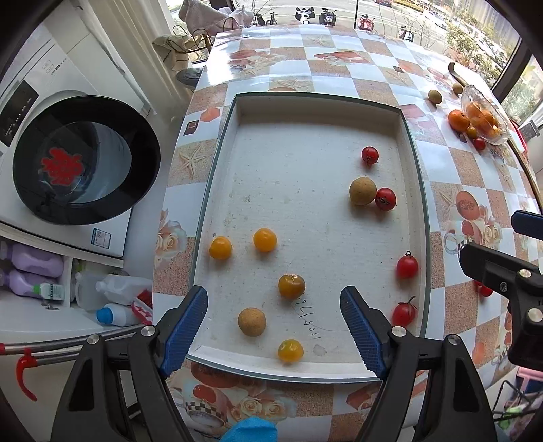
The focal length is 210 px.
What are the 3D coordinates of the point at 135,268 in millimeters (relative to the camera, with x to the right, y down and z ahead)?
(-616, 161, 782)

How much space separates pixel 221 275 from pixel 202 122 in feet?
0.679

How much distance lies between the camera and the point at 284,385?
16.3 cm

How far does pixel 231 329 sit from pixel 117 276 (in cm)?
70.0

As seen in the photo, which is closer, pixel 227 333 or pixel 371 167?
pixel 227 333

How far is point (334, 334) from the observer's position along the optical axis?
0.556 feet

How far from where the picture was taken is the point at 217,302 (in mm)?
188

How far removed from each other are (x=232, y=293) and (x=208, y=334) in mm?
51

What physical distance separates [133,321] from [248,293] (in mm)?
665

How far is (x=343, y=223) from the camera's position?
0.635 feet

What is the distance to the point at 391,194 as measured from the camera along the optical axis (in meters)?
0.176

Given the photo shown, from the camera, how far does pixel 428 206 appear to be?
192 millimetres

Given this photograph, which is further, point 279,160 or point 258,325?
point 279,160

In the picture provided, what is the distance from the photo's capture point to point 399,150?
20.7 centimetres

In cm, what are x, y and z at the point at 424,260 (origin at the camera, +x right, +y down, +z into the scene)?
(13.8, 2.6, 15.5)

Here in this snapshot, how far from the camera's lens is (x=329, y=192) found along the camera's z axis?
0.203m

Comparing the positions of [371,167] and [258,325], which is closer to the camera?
[258,325]

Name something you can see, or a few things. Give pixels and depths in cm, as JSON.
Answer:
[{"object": "white tray", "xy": [305, 102], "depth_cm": 21.5}]
